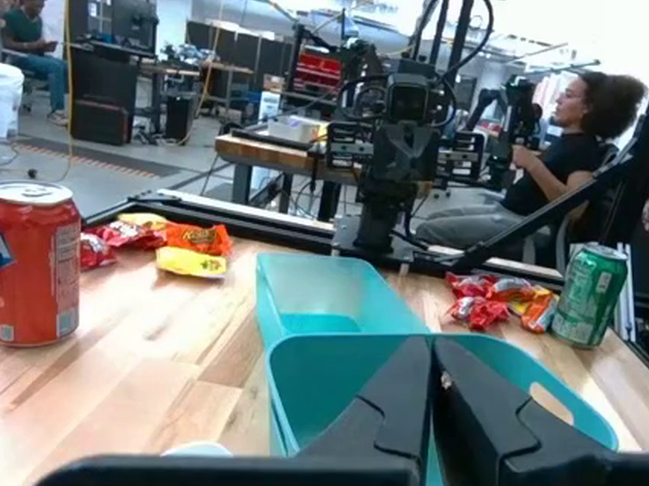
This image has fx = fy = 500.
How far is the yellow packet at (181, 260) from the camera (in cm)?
57.5
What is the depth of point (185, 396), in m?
0.382
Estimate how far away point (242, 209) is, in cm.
86.5
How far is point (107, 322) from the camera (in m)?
0.456
